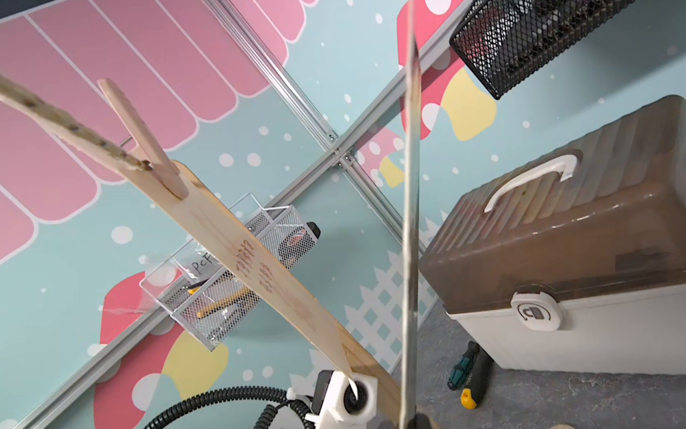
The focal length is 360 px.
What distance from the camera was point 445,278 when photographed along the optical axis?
0.46 metres

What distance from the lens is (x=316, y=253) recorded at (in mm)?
851

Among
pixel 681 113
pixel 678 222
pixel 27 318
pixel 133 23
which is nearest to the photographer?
pixel 678 222

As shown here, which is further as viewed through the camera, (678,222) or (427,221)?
(427,221)

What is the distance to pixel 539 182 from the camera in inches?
15.82

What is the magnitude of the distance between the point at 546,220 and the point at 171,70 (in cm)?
78.0

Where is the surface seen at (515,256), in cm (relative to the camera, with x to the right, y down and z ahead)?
(18.5, 4.1, 36.2)

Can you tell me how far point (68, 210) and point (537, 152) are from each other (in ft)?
2.61

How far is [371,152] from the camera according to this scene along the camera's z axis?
871mm

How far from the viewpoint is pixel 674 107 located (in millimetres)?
307

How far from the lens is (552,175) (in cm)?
39.0

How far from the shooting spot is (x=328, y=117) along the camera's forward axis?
0.91 metres

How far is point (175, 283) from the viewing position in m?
0.69

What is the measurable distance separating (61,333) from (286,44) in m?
0.66

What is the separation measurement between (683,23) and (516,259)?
1.045ft

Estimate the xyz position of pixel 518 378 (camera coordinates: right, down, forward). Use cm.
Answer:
(25.9, 22.5, 48.7)

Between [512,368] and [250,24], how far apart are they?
864 millimetres

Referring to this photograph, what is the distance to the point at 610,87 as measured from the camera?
0.45 meters

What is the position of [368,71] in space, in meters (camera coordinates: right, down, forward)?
(0.057, -0.260, 0.741)

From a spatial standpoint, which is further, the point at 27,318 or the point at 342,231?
the point at 342,231

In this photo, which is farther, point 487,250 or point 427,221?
point 427,221

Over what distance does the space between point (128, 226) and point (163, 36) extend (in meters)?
0.38

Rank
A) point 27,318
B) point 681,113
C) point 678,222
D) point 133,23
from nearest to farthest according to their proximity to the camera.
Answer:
point 678,222, point 681,113, point 27,318, point 133,23
